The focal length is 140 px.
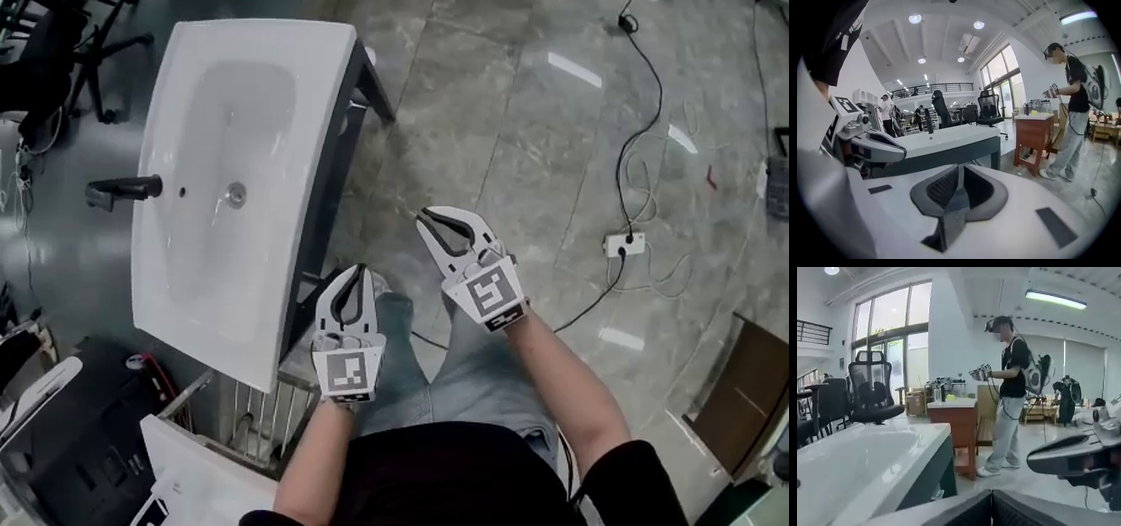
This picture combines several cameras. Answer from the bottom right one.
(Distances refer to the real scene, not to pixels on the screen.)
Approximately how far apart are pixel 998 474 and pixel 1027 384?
993 mm

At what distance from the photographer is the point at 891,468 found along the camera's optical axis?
215 millimetres

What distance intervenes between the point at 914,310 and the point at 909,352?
1426 mm

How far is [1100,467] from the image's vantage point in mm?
90

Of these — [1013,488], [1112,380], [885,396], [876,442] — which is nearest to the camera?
[876,442]

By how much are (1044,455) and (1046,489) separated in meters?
1.312

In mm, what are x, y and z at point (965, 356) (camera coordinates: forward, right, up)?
(3792, 142, 1111)

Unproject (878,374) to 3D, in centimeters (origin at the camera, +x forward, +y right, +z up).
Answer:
(163.8, -99.1, 29.2)

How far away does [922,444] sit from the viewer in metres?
0.306

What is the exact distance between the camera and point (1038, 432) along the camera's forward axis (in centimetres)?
237.1

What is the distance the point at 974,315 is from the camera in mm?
3578

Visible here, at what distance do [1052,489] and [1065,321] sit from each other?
4.194 metres

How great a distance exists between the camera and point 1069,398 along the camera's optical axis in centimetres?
241.3

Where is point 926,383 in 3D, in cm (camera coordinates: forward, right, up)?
(370.3, -84.9, 35.3)

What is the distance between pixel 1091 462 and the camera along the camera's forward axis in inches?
3.81

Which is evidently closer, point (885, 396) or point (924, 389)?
point (885, 396)

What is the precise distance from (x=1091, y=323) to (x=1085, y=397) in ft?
7.435

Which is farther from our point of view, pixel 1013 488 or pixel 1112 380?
pixel 1112 380

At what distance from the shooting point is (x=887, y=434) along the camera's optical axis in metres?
0.414

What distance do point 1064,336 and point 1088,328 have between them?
32.85 inches

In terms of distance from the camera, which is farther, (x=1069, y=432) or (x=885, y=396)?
(x=1069, y=432)

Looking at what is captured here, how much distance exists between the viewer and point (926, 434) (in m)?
0.376

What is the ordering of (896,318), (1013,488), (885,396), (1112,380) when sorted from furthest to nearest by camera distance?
(896,318) > (1112,380) > (885,396) > (1013,488)
